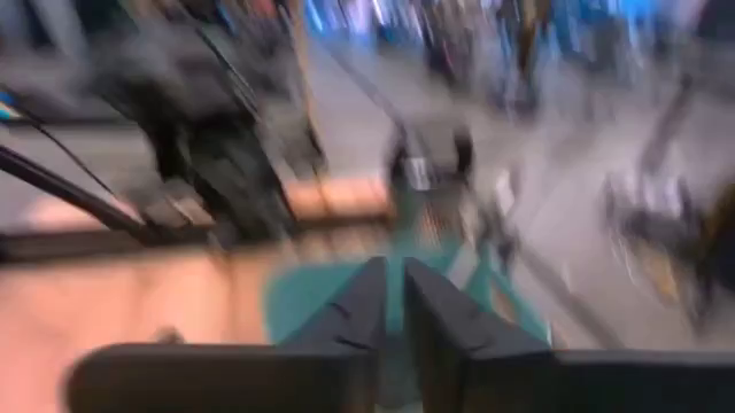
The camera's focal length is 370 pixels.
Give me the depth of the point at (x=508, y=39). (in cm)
Around 388.4 centimetres.

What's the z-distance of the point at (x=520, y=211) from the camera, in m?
Around 2.465 metres.

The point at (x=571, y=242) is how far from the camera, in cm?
Around 221.7 centimetres.

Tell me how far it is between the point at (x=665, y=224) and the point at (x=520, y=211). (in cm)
Around 84.0 centimetres.

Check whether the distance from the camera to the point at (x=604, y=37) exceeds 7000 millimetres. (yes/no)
No.

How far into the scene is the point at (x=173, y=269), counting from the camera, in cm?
Around 56.9 centimetres.

